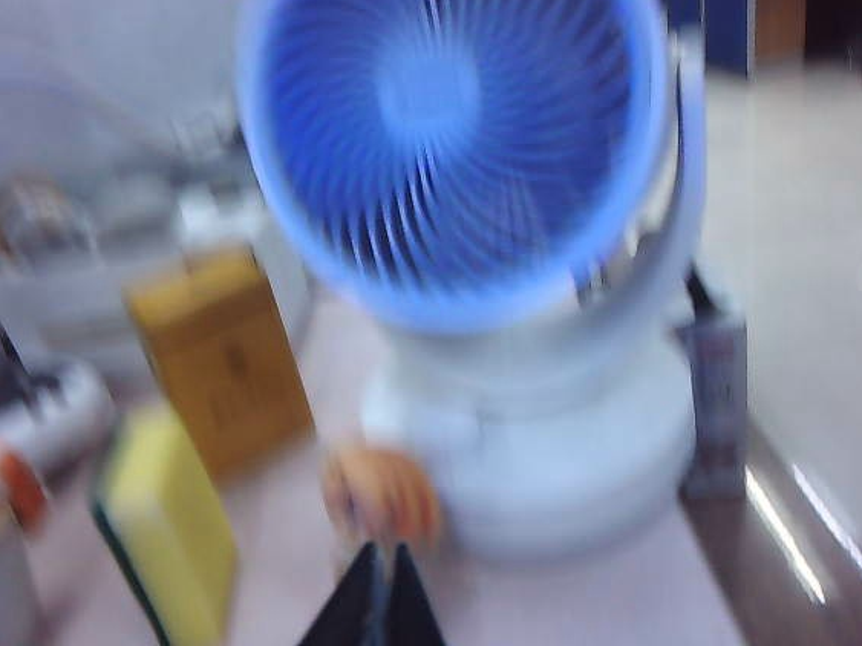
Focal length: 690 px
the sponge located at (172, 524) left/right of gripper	left
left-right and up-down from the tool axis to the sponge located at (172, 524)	12.9 cm to the left, 20.0 cm down
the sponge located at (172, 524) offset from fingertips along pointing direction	16.3 cm
